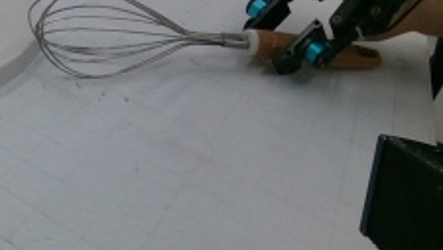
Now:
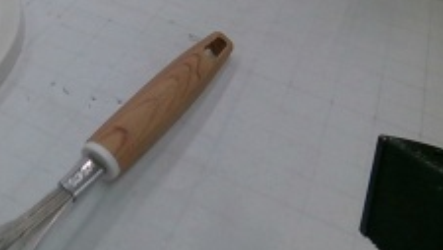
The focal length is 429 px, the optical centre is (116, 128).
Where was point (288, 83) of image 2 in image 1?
[275, 105]
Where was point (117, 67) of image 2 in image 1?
[124, 74]
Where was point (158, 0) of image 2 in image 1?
[163, 30]
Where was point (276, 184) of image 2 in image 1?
[264, 178]
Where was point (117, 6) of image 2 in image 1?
[126, 30]
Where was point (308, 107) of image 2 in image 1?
[292, 124]
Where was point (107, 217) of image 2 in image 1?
[111, 185]
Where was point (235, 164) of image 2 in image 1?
[227, 158]
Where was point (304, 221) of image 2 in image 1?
[288, 209]
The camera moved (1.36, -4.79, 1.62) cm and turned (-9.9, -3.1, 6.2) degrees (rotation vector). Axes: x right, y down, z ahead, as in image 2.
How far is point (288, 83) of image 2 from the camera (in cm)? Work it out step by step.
Same point in image 1: (275, 105)
Lens distortion: small
With the camera's turn undone = (275, 105) rotated by (9.9, 3.1, -6.2) degrees = (299, 8)
Parallax in y = 8 - 83 = -75 px
Pixels from centre = 8 - 128 = -120 px
Depth = (focal length * move down - pixels from centre * move ahead) / parallax = (429 * (-4.79) - (-120) * 1.62) / (-75) = (-2054.91 - (-194.4)) / (-75) = -1860.51 / (-75) = 24.8 cm
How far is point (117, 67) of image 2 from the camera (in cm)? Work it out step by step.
Same point in image 1: (124, 74)
Lens distortion: small
With the camera's turn undone = (124, 74) rotated by (9.9, 3.1, -6.2) degrees = (138, -6)
Parallax in y = -6 - 67 = -73 px
Pixels from centre = -6 - 128 = -134 px
Depth = (focal length * move down - pixels from centre * move ahead) / parallax = (429 * (-4.79) - (-134) * 1.62) / (-73) = (-2054.91 - (-217.08)) / (-73) = -1837.83 / (-73) = 25.2 cm
